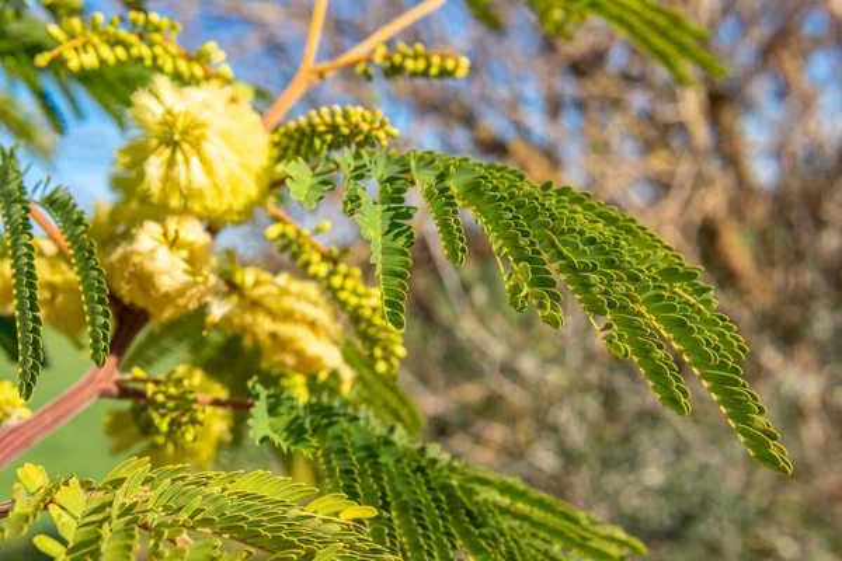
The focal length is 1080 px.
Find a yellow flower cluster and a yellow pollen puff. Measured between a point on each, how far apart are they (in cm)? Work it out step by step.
Yellow flower cluster: pixel (132, 46), depth ≈ 30.5 cm
Yellow pollen puff: pixel (195, 152), depth ≈ 28.4 cm
Difference across the image ≈ 3.9 cm
Depth difference = 30.5 - 28.4 = 2.1 cm
Total distance = √(difference across the image² + depth difference²) = √(3.9² + 2.1²) = 4.4 cm
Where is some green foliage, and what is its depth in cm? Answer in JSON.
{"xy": [580, 262], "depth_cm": 24.3}
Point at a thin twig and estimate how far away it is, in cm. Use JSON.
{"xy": [48, 227], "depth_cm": 28.3}
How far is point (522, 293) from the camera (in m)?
0.24
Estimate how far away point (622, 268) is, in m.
0.24
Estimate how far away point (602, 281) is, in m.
0.24
